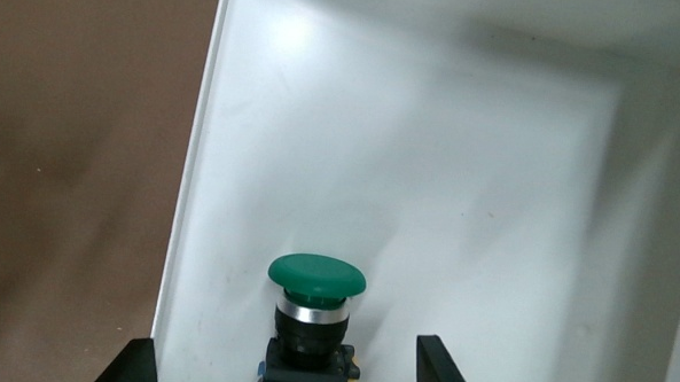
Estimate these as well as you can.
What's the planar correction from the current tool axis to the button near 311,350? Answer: That's 0.9cm to the right and 0.1cm down.
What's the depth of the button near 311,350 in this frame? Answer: About 16.2cm.
